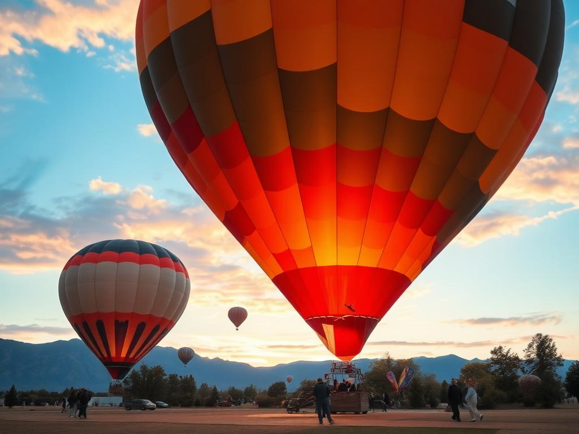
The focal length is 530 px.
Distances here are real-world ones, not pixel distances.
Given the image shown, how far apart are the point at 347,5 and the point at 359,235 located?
5.10 m

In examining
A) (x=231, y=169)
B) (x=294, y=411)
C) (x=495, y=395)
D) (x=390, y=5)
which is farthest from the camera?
(x=495, y=395)

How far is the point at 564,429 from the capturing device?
8125mm

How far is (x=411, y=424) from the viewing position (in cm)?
1005

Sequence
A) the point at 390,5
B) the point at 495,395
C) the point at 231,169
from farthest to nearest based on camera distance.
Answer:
1. the point at 495,395
2. the point at 231,169
3. the point at 390,5

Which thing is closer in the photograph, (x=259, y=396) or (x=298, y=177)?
(x=298, y=177)

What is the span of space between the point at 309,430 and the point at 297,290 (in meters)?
5.05

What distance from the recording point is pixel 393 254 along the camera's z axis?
12.8 meters

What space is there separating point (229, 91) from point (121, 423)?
8.20 meters

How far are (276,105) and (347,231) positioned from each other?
3368 millimetres

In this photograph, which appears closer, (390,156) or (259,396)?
(390,156)

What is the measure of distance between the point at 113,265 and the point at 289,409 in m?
15.0

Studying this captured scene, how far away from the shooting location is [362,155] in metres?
11.8

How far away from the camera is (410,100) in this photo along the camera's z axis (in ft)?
36.9

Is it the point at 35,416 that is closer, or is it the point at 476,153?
the point at 476,153

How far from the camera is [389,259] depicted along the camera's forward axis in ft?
42.3

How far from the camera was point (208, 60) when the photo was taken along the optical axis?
11578 mm

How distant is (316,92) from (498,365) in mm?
41101

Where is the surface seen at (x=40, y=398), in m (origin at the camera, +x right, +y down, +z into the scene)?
(-30.42, 22.18, 64.62)

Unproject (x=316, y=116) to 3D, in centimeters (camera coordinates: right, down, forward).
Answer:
(58, -219, 1145)

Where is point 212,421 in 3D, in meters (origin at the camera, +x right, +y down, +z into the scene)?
(-1.82, 4.85, 12.54)

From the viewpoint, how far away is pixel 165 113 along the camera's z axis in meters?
13.5

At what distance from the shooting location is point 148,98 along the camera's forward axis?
14.6 metres
